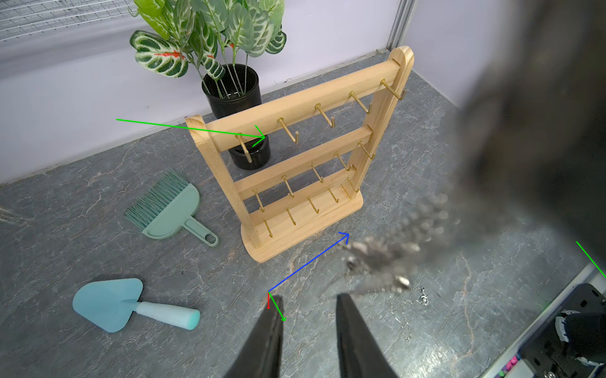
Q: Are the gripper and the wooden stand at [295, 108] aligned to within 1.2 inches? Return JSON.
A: {"answer": false}
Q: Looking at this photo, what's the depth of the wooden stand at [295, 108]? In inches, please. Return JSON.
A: {"answer_in": 7.8}
